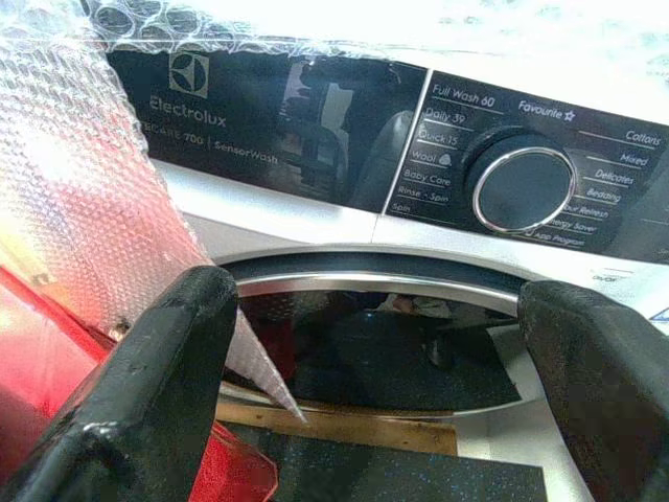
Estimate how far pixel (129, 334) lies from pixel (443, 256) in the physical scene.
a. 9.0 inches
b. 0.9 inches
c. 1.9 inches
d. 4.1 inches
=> a.
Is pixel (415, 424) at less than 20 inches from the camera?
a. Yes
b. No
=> b.
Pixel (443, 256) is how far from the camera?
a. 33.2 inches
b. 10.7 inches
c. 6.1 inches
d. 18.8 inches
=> b.
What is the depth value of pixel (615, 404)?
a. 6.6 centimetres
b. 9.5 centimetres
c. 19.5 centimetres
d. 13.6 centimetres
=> a.
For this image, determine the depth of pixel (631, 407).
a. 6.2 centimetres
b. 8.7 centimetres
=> a.
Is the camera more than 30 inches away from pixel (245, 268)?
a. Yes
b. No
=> b.
